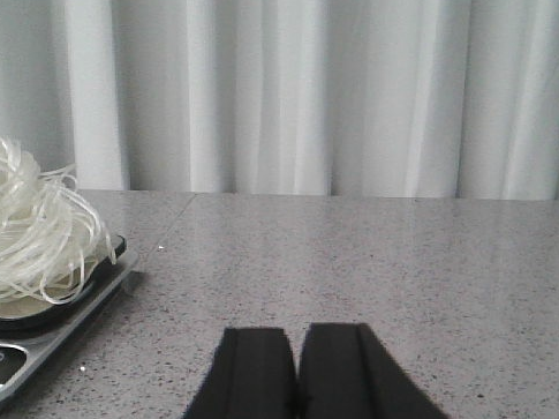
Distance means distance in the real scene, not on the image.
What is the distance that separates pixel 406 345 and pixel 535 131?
429mm

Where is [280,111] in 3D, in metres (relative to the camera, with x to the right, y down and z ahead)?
(0.002, -0.126, 0.730)

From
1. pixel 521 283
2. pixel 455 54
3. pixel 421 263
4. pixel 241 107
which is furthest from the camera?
pixel 241 107

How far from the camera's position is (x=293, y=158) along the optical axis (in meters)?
0.74

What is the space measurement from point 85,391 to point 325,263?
0.25m

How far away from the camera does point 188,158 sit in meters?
0.75

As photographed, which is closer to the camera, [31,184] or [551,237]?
[31,184]

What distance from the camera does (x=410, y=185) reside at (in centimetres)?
72.4

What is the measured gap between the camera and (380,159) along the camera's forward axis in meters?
0.73

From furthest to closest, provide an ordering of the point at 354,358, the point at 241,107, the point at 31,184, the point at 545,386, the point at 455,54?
the point at 241,107 > the point at 455,54 > the point at 31,184 > the point at 545,386 > the point at 354,358

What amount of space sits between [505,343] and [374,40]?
1.401 ft

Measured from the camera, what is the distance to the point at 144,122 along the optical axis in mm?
753

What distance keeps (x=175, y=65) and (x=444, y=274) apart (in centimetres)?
43.4

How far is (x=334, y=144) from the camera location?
0.73m

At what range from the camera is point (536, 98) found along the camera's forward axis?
67.5 centimetres

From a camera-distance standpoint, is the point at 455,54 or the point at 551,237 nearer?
the point at 551,237

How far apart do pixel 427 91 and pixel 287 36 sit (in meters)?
0.18

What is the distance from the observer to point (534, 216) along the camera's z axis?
0.66 m

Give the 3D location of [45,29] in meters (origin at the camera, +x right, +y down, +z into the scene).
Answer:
(-0.296, -0.228, 0.729)

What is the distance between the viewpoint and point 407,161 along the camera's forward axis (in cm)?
72.0

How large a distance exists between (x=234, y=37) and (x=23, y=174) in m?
0.40

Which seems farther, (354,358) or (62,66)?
(62,66)

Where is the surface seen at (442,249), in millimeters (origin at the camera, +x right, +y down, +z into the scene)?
(156, 39, 543)
